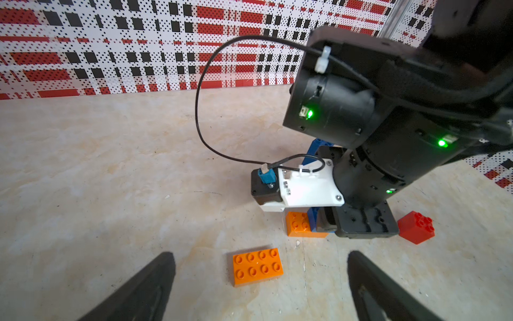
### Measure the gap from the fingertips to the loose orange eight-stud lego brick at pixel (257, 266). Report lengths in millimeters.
159 millimeters

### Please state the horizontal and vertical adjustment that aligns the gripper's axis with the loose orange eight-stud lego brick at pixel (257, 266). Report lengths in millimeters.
left by 3 millimeters, down by 134 millimeters

